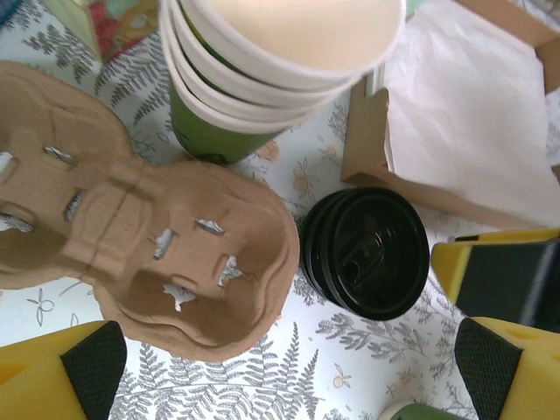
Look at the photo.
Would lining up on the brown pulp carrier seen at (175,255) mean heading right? No.
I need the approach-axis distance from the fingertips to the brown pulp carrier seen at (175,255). 12.4 cm.
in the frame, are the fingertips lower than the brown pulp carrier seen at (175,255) Yes.
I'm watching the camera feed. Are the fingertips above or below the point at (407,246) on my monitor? Below.
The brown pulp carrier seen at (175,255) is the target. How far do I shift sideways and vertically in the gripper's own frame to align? Left 7.5 cm, down 5.5 cm.
